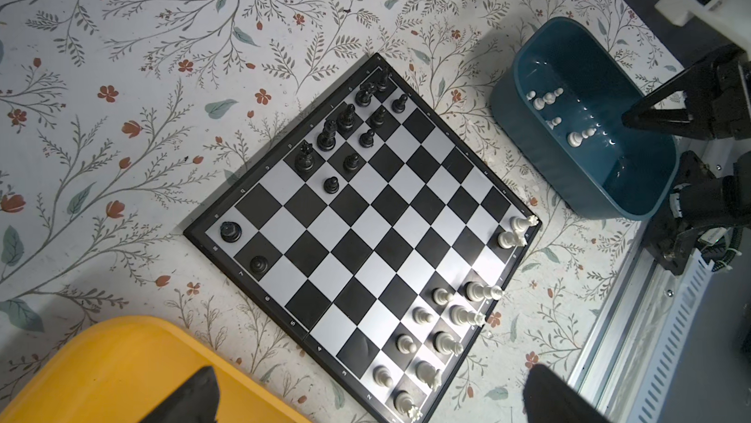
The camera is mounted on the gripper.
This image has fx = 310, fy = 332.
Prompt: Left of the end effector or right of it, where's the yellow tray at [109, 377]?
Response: Left.

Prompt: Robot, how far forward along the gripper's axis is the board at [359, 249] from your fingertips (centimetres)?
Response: 20.6cm or so.

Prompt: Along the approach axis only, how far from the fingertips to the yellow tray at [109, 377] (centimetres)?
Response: 11.0cm forward.

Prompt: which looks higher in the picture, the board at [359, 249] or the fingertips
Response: In the picture, the board at [359, 249] appears higher than the fingertips.

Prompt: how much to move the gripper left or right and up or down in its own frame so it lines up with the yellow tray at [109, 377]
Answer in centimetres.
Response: It's 21.2cm left and 14.5cm down.

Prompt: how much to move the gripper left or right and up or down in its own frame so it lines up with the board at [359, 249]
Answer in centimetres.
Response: You'd move 0.8cm left and 9.5cm down.

